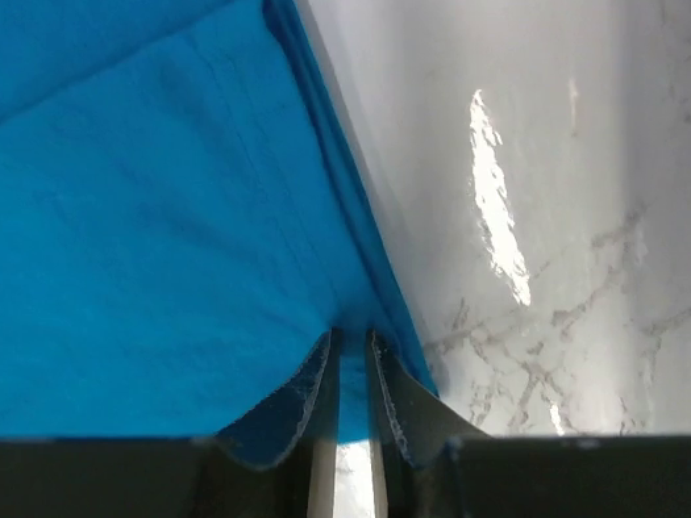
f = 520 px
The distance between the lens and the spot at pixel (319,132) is 13 centimeters.
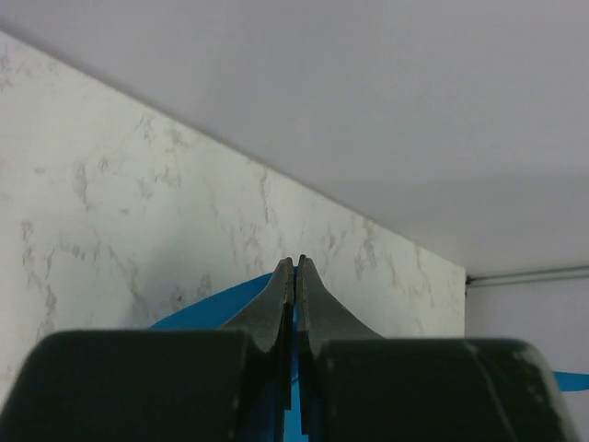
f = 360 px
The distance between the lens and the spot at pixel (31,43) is 49 centimeters.
